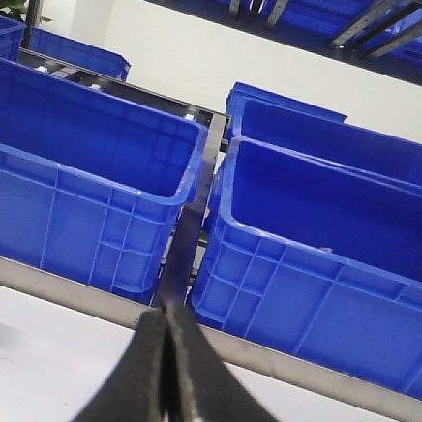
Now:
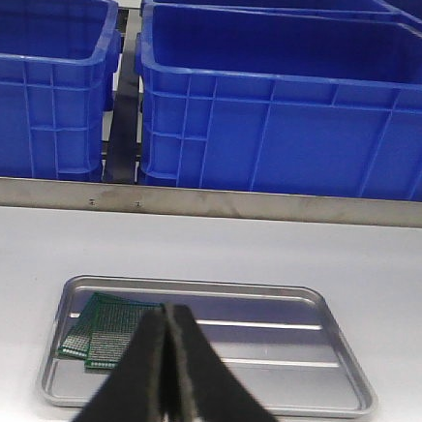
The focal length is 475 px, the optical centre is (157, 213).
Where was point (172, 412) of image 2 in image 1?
on the gripper
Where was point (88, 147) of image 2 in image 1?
[147, 270]
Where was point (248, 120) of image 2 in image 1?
[308, 290]
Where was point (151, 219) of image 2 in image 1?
hidden
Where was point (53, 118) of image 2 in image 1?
[124, 239]
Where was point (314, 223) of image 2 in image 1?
[351, 405]
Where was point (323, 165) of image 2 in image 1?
[374, 351]
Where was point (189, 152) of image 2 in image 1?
[242, 302]
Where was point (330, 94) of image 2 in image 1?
[396, 290]
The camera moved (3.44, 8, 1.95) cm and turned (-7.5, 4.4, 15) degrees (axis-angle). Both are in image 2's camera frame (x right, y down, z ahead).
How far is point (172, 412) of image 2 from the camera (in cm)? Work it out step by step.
Same point in image 1: it moves with the camera, so can't triangulate
Depth ≈ 9.5 cm
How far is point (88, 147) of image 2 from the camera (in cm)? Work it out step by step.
Same point in image 1: (147, 270)
Lens distortion: small
With the camera's turn undone = (147, 270) rotated by (7.5, -4.4, -15) degrees = (118, 214)
Shift in y = 214 − 147 = 67 px
Pixels from centre = 214 − 213 = 1 px
Depth = (focal length × move down − pixels from centre × move ahead) / shift = (475 × 8 − 1 × 1.95) / 67 = (3800 − 1.95) / 67 = 3798.05 / 67 = 56.7 cm
